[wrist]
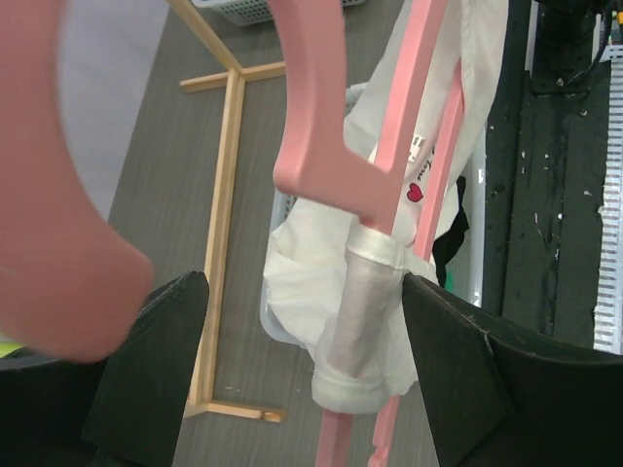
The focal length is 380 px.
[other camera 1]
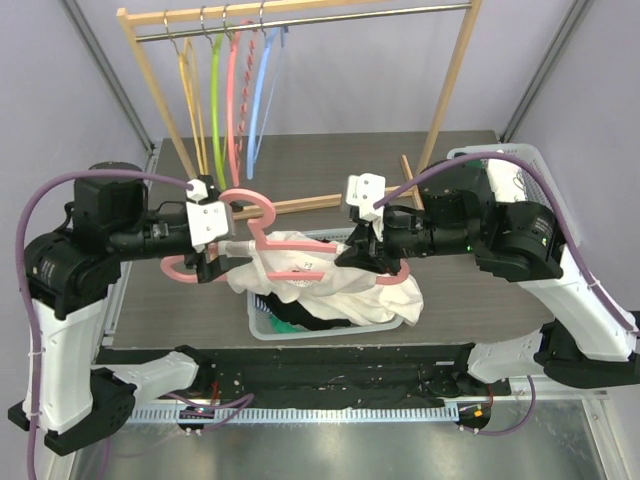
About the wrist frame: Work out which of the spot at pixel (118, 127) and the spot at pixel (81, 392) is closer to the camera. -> The spot at pixel (81, 392).
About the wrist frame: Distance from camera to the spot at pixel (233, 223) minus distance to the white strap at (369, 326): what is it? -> 0.543 meters.
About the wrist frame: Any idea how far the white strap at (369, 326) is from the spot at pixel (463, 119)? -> 0.150 meters.
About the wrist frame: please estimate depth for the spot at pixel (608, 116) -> 0.500 meters.
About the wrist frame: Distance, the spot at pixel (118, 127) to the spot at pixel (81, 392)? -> 0.852 meters.
